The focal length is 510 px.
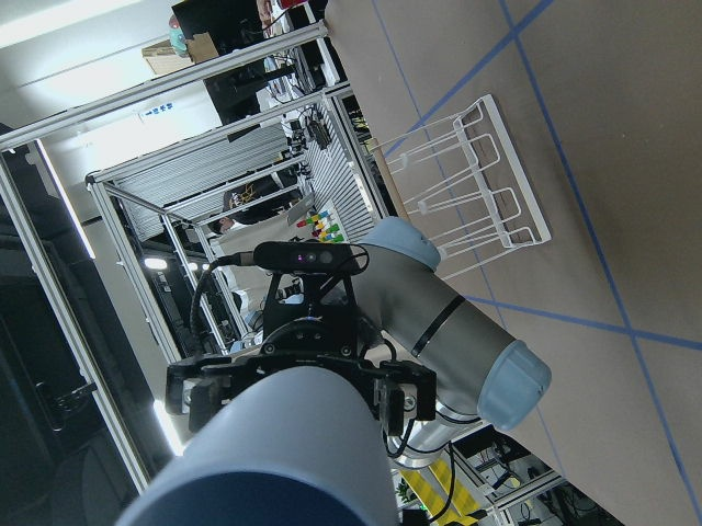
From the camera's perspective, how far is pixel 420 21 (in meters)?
0.831

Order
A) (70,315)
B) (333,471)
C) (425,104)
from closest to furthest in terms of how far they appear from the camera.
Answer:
(333,471) < (425,104) < (70,315)

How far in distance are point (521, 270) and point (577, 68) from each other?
395mm

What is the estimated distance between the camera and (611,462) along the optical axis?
32.63 inches

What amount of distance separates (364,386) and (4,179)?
4.250 ft

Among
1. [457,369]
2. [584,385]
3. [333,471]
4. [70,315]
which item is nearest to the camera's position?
[333,471]

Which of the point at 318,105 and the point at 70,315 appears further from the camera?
the point at 318,105

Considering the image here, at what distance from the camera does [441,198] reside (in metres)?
1.084

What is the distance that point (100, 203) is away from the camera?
1863 millimetres

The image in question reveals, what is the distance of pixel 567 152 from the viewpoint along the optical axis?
1.994 feet

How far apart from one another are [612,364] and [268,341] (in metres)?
0.553

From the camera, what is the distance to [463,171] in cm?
85.2

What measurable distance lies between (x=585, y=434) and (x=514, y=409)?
524 millimetres

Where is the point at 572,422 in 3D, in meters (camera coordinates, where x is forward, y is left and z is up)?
(0.913, -0.398, -0.292)

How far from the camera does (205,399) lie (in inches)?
10.66

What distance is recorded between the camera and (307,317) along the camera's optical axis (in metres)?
0.381

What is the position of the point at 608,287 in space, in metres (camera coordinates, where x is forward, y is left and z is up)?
(0.643, -0.327, -0.034)

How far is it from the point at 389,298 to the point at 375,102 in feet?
2.823

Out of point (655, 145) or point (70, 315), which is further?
point (70, 315)

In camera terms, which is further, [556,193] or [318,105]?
[318,105]

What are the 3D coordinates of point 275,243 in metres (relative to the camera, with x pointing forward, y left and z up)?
(0.380, 0.057, 0.013)

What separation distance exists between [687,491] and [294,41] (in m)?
1.258

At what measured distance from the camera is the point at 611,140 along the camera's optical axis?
529 millimetres
